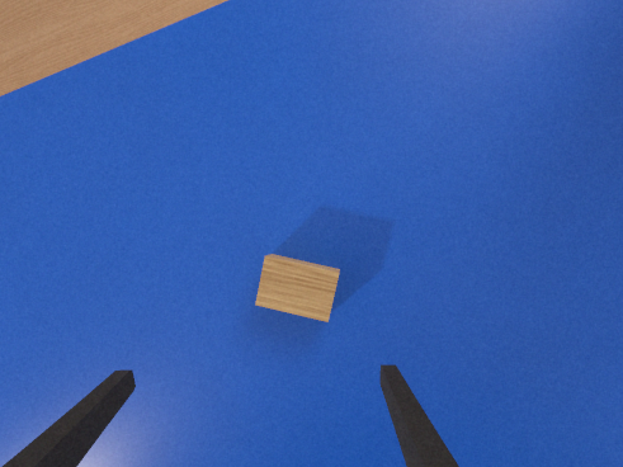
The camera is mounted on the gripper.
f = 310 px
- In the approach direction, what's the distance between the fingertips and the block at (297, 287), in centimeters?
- 10.9 centimeters
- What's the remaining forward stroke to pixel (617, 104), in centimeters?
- 13.2 centimeters
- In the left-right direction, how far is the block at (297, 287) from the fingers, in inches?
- right: 0.5 inches
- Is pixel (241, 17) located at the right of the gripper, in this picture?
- no
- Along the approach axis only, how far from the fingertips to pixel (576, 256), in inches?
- 4.5 inches
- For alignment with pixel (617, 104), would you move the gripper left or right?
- right
